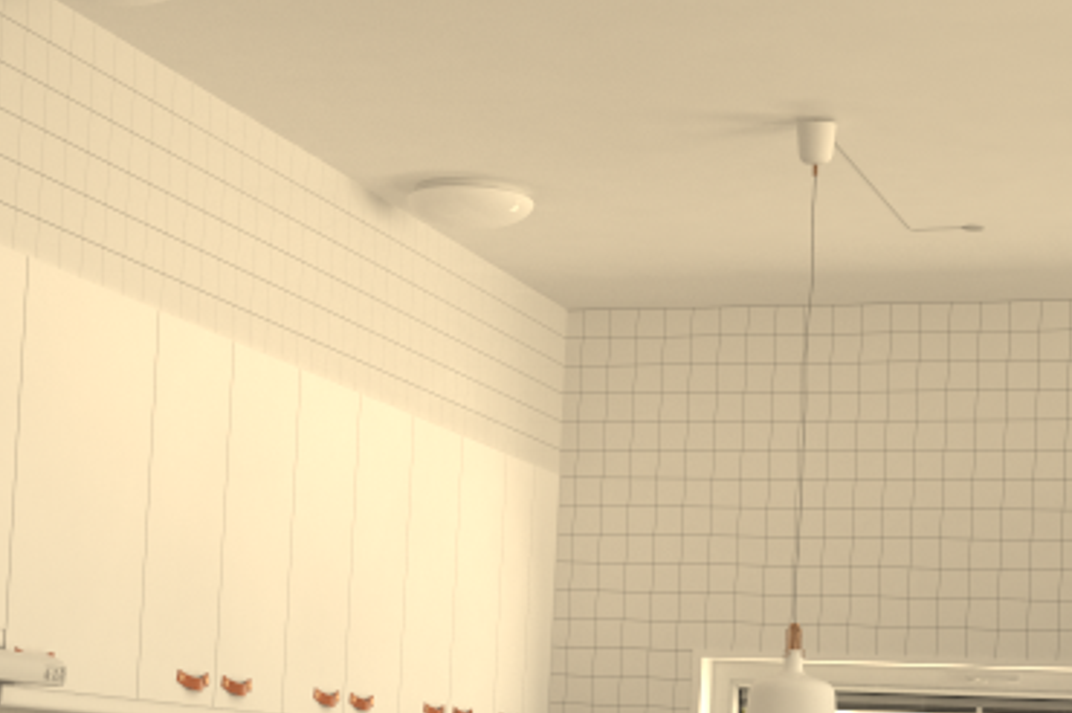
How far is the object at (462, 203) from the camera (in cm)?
711.9
